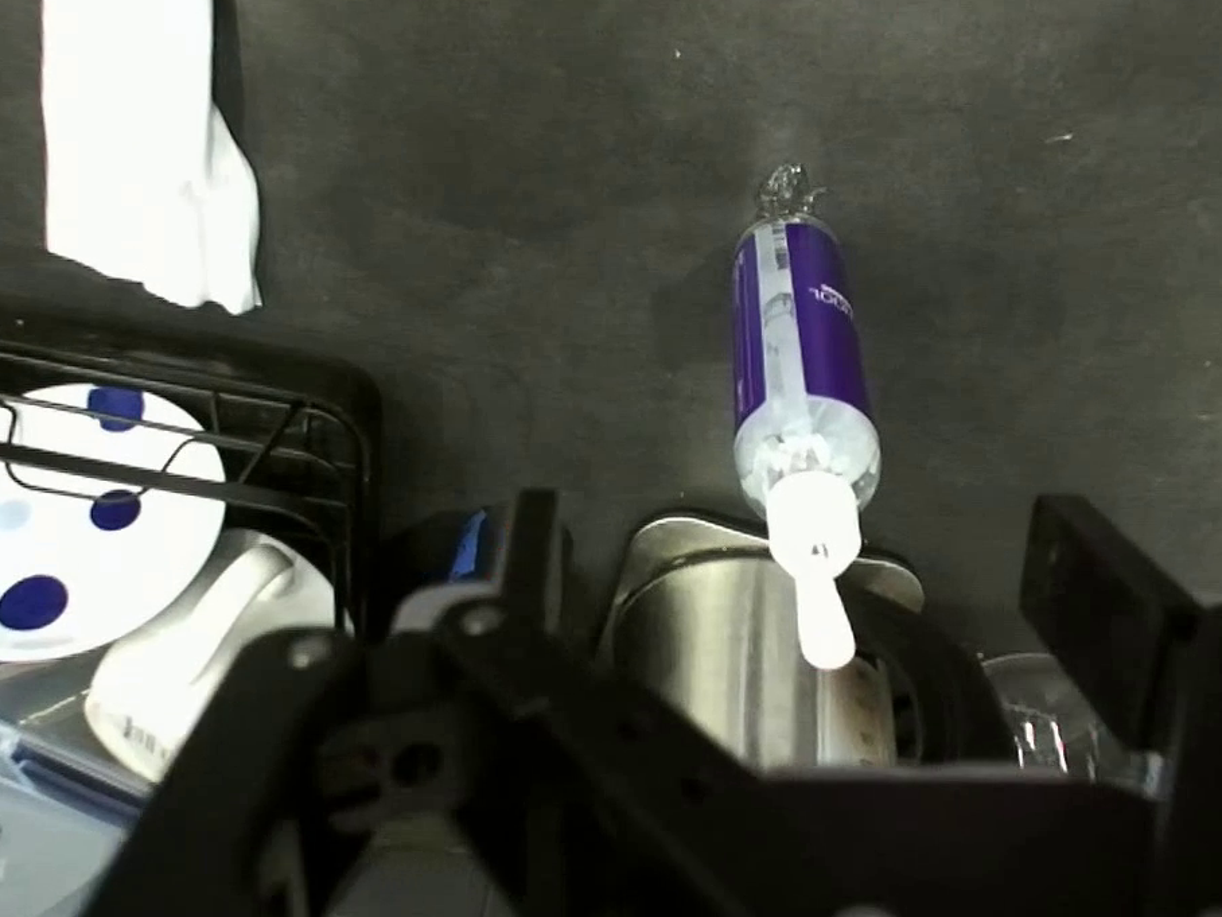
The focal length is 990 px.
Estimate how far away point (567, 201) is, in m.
0.429
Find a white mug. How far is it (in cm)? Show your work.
Position in the image: (260, 591)
Endpoints: (108, 748), (298, 558)
Span in the image = sqrt((298 - 108)**2 + (748 - 558)**2) = 269 px
Physical span ~ 12.2 cm
Distance from the camera = focal length * physical span / span in the image = 990 * 12.2 / 269 = 44.9 cm
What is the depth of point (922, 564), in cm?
53.9
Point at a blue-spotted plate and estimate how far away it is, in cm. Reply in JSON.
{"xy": [39, 558], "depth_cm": 44.9}
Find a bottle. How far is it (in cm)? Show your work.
Position in the image: (805, 427)
Endpoints: (737, 431), (868, 405)
Span in the image = sqrt((868 - 737)**2 + (431 - 405)**2) = 134 px
Physical span ~ 4.3 cm
Distance from the camera = focal length * physical span / span in the image = 990 * 4.3 / 134 = 31.8 cm
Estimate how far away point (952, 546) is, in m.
0.528
